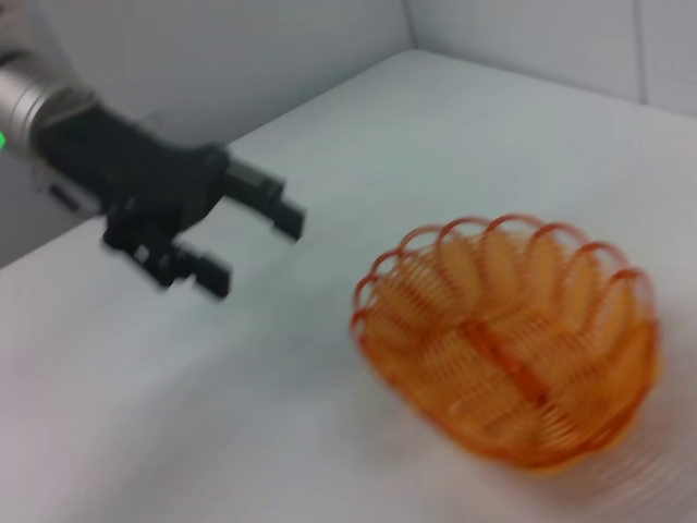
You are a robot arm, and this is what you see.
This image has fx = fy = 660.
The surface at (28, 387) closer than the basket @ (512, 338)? nope
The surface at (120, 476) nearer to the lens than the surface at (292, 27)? yep
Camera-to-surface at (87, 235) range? 73.4 cm
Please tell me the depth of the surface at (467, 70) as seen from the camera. 73.0 cm
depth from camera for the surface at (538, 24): 61.1 cm
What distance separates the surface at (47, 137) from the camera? 36.8 cm
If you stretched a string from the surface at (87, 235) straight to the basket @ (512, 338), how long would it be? 53.1 cm
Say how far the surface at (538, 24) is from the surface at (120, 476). 51.1 cm
